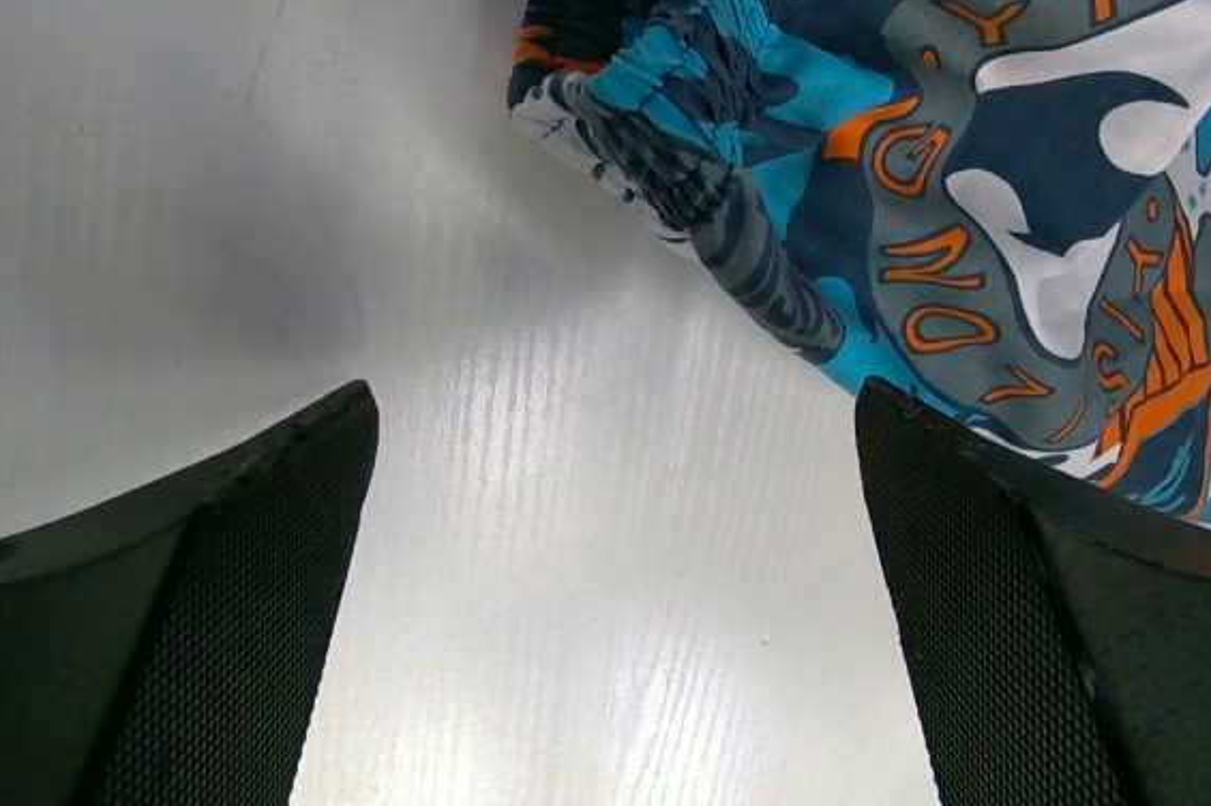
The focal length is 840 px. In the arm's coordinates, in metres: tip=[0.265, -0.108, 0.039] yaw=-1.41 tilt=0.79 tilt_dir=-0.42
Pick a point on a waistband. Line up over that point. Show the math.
Waistband: pixel (680, 99)
Where the gripper would land: (541, 351)
Gap right in the image ~ -0.003 m
Gap up in the image ~ 0.052 m
Image right, in the arm's axes = (cos(yaw), sin(yaw)) = (cos(-1.41), sin(-1.41)) = (0.160, -0.987)
Image up, in the arm's axes = (-sin(yaw), cos(yaw)) = (0.987, 0.160)
Move = gap right * image right + gap up * image up = -0.003 * (0.160, -0.987) + 0.052 * (0.987, 0.160) = (0.051, 0.011) m
Goal = tip + move = (0.265, -0.108) + (0.051, 0.011) = (0.316, -0.097) m
Distance to move = sqrt(0.051**2 + 0.011**2) = 0.052 m
Lined up to begin with (within 0.02 m)? 0.052 >= 0.02, so no
